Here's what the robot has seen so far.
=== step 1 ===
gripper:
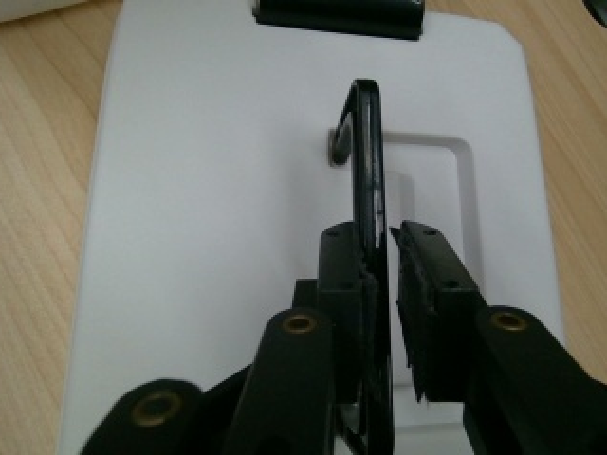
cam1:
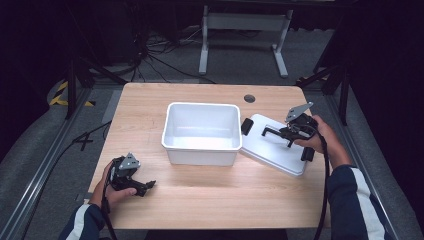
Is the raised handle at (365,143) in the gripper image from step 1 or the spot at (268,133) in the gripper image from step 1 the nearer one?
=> The raised handle at (365,143) in the gripper image from step 1
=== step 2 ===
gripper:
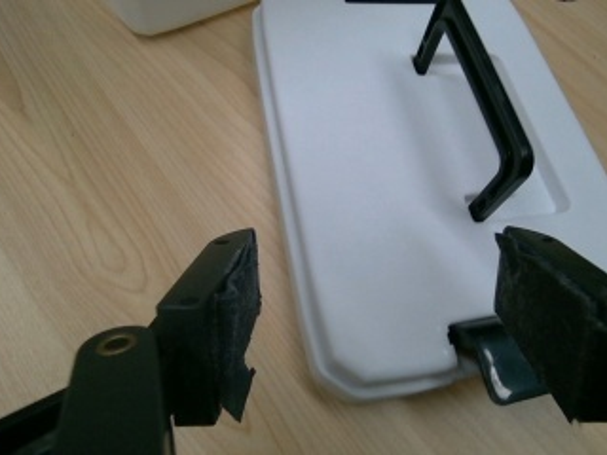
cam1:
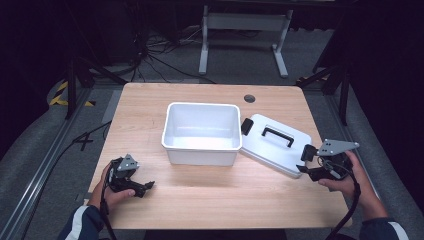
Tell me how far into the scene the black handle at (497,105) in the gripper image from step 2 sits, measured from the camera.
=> 16.7 cm
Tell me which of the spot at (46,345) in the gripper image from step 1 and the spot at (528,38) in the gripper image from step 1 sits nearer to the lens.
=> The spot at (46,345) in the gripper image from step 1
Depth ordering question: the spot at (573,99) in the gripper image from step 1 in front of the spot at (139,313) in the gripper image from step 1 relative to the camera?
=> Nope
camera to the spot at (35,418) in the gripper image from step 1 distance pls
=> 15.4 cm
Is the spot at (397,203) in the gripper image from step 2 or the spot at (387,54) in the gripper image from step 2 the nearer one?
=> The spot at (397,203) in the gripper image from step 2
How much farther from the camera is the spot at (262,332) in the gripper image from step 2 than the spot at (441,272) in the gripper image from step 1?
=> 11.1 cm
